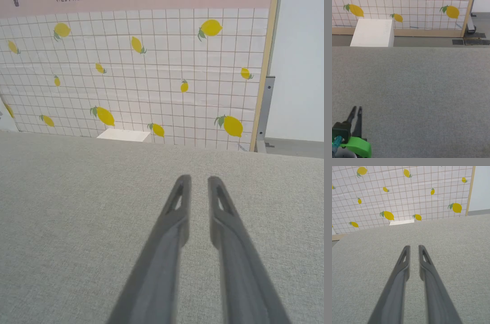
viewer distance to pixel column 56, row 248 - 26.6 cm.
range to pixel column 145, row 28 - 81.7 cm.
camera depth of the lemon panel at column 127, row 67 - 92.1 cm.
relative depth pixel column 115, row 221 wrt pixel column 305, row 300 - 10.5 cm.
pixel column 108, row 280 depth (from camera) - 22.8 cm.
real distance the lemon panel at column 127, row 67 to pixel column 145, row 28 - 16.6 cm.
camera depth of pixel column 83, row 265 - 24.5 cm.
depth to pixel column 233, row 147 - 94.3 cm.
